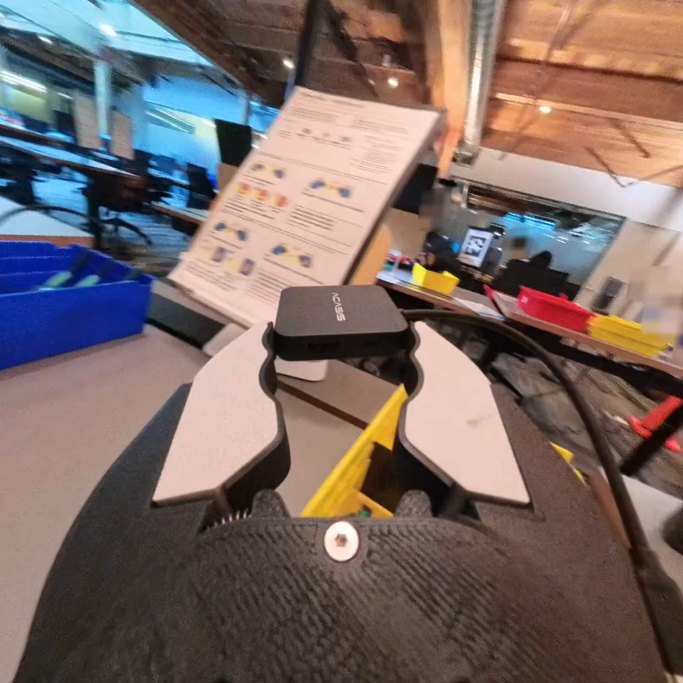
Comparing how far the spot at 30,626 and the switch at 338,319 are from the camera, the farther is the spot at 30,626.
Comparing how far the spot at 348,68 and the spot at 587,85 are from the camera, the farther is the spot at 348,68.
Comparing how far the spot at 465,15 and the spot at 663,518 are from the camera, the farther is the spot at 465,15.
Comparing how far the spot at 136,185 and the spot at 270,586 are from the camera, the farther is the spot at 136,185.
The estimated distance from the switch at 338,319 to the spot at 136,185 is 4.04 m.
